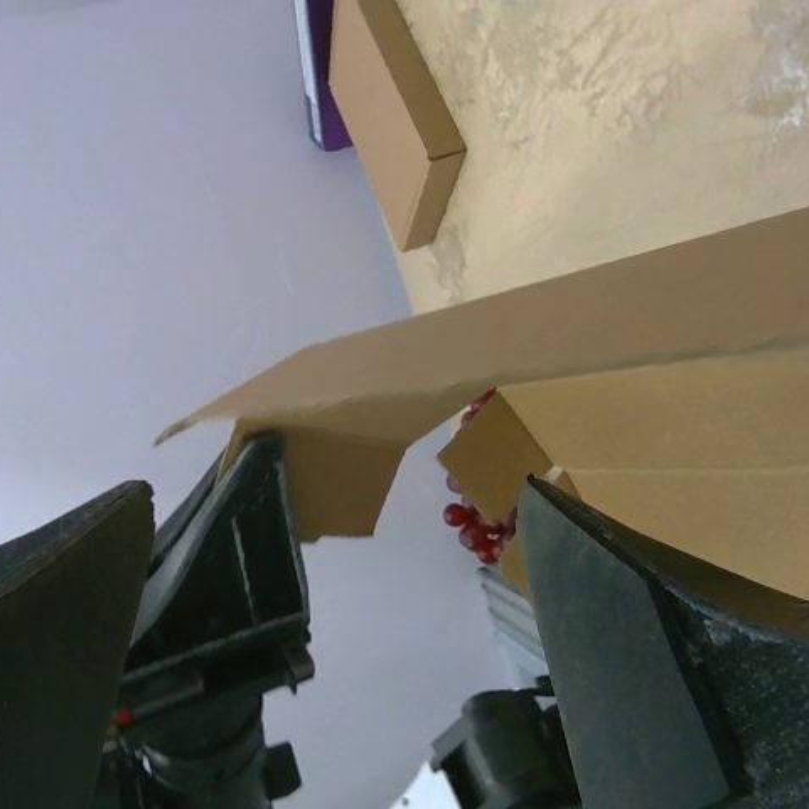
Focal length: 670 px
The left/right displacement of the box at <405, 135> relative to the tool tip is 5.3 cm right.
The along-axis distance from the fingertips to the box at <405, 135> works out to 41.5 cm.
